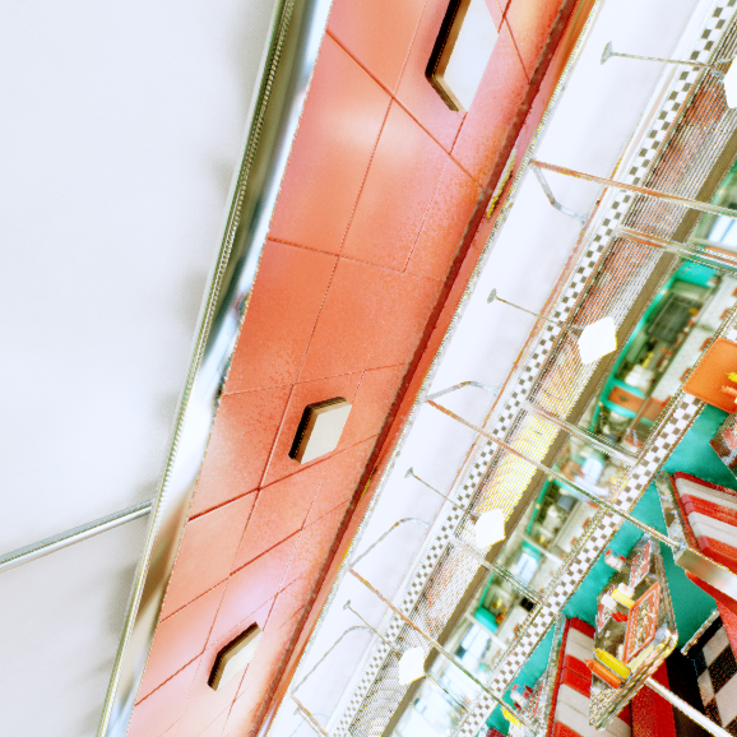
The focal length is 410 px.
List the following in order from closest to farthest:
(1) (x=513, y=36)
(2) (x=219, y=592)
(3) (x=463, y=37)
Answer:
1. (3) (x=463, y=37)
2. (1) (x=513, y=36)
3. (2) (x=219, y=592)

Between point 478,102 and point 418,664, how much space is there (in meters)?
5.17

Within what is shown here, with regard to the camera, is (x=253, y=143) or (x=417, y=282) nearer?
(x=253, y=143)

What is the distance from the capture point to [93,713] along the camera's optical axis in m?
1.82

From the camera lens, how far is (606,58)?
3.09 metres

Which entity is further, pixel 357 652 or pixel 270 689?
pixel 357 652

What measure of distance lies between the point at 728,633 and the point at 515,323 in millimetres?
2997

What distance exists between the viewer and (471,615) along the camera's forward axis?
525cm

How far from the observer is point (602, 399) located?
4.25 meters

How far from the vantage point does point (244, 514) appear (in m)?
2.27

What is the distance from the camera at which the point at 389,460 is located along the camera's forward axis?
3.34m

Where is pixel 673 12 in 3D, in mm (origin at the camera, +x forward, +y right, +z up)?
(3525, 2683, 3130)

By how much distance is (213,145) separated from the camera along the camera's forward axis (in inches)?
41.4

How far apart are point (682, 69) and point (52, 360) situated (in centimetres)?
520

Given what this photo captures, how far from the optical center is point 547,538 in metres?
4.67

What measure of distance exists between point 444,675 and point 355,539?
3.46 metres

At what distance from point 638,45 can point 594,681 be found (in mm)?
5445

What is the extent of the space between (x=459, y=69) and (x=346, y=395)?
5.84 ft

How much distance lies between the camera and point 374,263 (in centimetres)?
213

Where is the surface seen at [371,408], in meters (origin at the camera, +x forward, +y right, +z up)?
(3.02, 0.03, -0.30)

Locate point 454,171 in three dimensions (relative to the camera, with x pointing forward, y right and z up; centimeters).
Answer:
(235, 50, 114)

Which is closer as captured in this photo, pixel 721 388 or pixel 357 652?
pixel 721 388

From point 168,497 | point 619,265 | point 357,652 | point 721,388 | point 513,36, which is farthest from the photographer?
point 357,652
